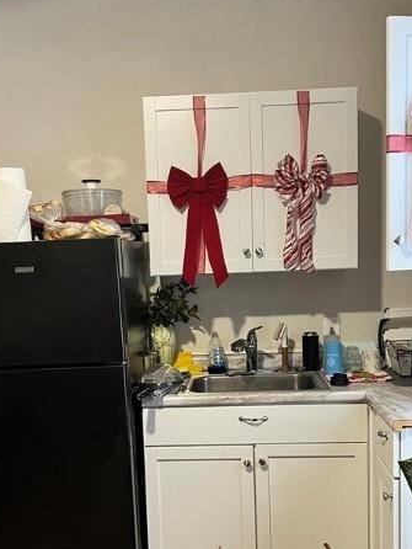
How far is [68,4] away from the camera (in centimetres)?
328

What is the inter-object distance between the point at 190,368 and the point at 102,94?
131 cm

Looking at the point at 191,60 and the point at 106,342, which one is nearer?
the point at 106,342

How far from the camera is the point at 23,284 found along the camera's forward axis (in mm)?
2535

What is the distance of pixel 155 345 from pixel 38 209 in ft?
2.55

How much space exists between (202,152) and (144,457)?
1.26 m

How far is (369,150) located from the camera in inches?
126

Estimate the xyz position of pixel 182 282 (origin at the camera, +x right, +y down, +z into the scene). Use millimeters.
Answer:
(-108, 39, 3222)

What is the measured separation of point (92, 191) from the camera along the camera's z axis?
9.64ft

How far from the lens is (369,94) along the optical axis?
3.20 metres

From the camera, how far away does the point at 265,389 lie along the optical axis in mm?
3064

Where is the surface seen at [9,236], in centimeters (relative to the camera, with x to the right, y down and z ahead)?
(-73, -14, 260)

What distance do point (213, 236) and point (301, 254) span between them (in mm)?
372

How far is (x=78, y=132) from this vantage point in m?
3.28

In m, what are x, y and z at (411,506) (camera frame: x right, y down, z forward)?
(0.67, 0.75, 2.21)

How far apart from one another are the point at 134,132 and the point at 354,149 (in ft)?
3.32

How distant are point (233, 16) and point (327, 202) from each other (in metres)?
0.98

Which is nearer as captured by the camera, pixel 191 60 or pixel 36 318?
pixel 36 318

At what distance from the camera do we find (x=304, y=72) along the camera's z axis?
10.6 ft

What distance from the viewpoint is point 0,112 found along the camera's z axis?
3308 mm

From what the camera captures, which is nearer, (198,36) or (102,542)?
(102,542)
